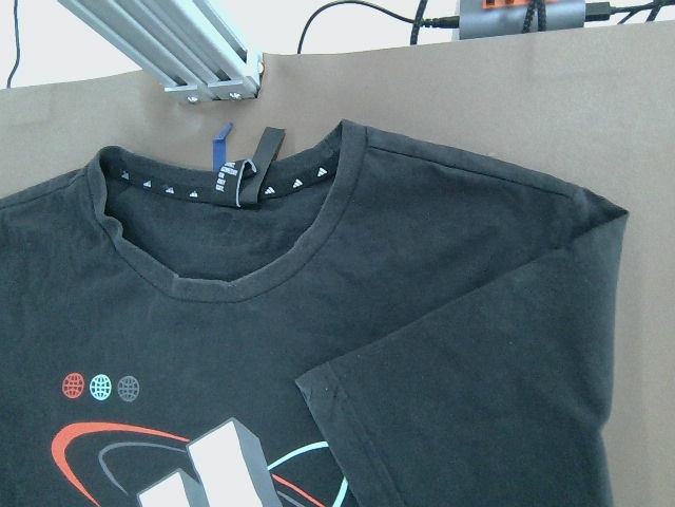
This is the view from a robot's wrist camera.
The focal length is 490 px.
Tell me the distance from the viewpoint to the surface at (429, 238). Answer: ~0.300 meters
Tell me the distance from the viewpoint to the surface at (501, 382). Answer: ~0.275 meters
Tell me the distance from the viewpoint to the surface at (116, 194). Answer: ~0.359 meters
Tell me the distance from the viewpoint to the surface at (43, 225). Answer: ~0.372 meters
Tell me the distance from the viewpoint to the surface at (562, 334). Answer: ~0.269 meters
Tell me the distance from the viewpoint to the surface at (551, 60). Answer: ~0.300 meters
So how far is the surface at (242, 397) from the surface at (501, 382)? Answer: ~0.161 meters
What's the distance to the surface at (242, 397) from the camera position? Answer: ~0.317 meters
